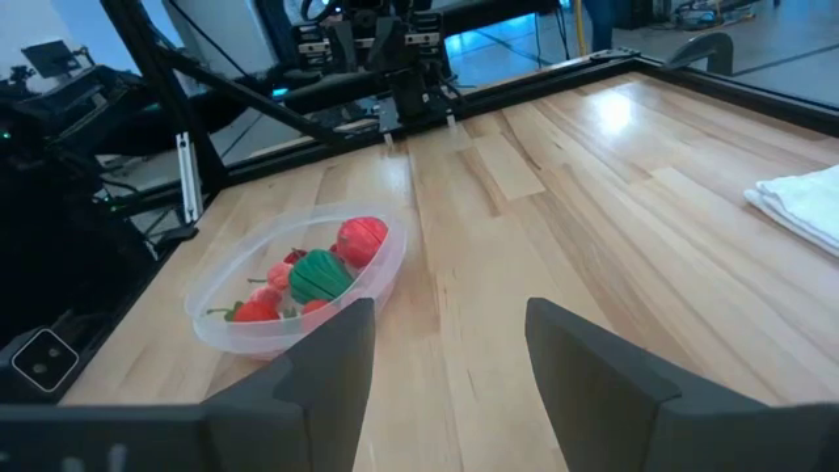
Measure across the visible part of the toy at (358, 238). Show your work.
True size ≈ 4.4 cm
Opposite edges: (345, 259), (372, 218)
Apparent size = √((372 − 345)² + (259 − 218)²) = 49 px
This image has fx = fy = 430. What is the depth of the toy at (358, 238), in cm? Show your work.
Distance = focal length × true size ÷ apparent size = 430 × 4.4 ÷ 49 = 38.6 cm
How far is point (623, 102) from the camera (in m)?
0.584
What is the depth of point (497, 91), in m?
0.731
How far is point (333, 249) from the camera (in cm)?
38.4
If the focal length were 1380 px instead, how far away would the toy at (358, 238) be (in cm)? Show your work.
Distance = focal length × true size ÷ apparent size = 1380 × 4.4 ÷ 49 = 123.9 cm
